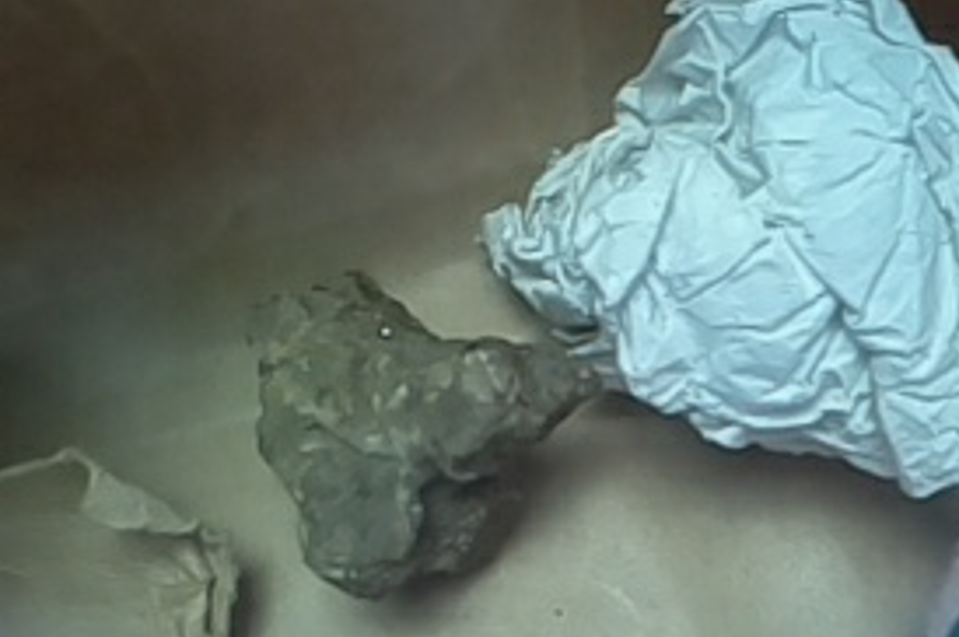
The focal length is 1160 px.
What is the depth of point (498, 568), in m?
0.135
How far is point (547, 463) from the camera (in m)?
0.140
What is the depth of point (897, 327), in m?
0.106
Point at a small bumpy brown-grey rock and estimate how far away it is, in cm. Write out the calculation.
Position in the image: (393, 432)
Opposite edges: (339, 585), (433, 333)
Span in pixels = sqrt((433 - 339)^2 + (585 - 333)^2) = 269 px
Real span: about 2.7 cm
Depth = focal length * real span / span in pixels = 1160 * 2.7 / 269 = 11.6 cm
